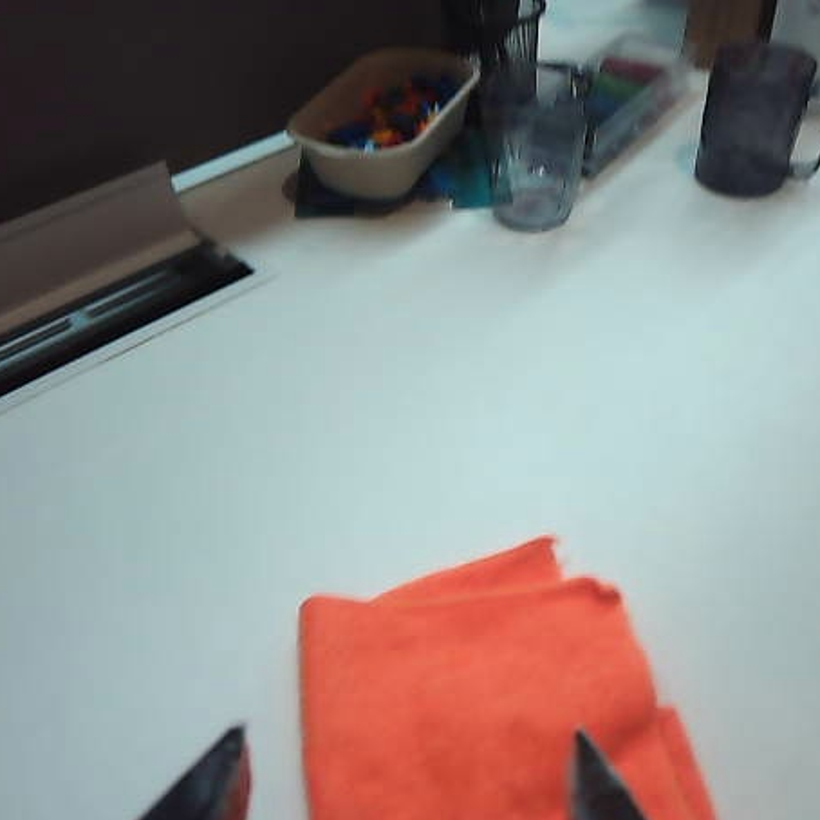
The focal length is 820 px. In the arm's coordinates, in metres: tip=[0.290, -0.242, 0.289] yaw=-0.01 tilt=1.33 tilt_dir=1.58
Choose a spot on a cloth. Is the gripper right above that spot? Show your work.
Cloth: at (470, 705)
Where the gripper would land: below the image
Error right in the image ≈ -0.018 m
Error up in the image ≈ 0.135 m
Image right, in the arm's axes = (cos(yaw), sin(yaw)) = (cos(-0.01), sin(-0.01)) = (1.000, -0.010)
Image up, in the arm's axes = (-sin(yaw), cos(yaw)) = (0.010, 1.000)
Move = error right * image right + error up * image up = -0.018 * (1.000, -0.010) + 0.135 * (0.010, 1.000) = (-0.017, 0.135) m
Target = tip + move = (0.290, -0.242) + (-0.017, 0.135) = (0.273, -0.107) m
Length of the move = sqrt((-0.017)^2 + 0.135^2) = 0.136 m
Lined up (within 0.02 m)? 0.136 >= 0.02, so no
